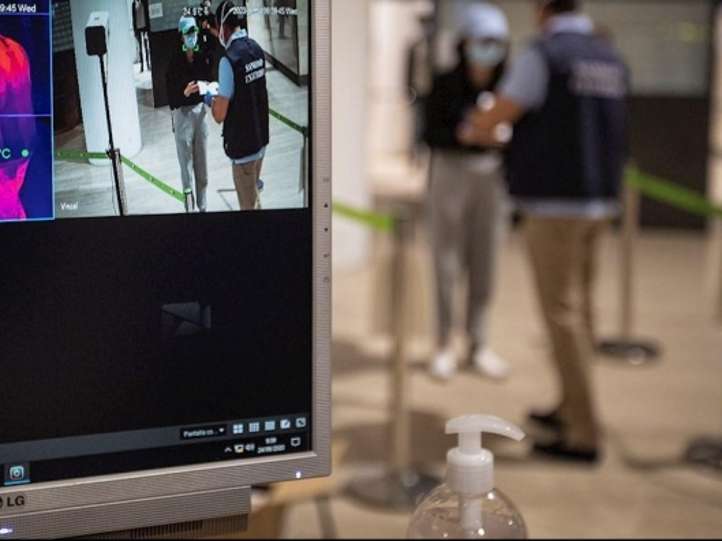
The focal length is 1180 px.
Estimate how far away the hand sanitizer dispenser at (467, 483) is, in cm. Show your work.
Opposite edges: (467, 414), (467, 538)
True size ≈ 15.7 cm
Size in pixels = 538 − 414 = 124 px
Distance from the camera = focal length × true size ÷ size in pixels = 1180 × 15.7 ÷ 124 = 149.4 cm
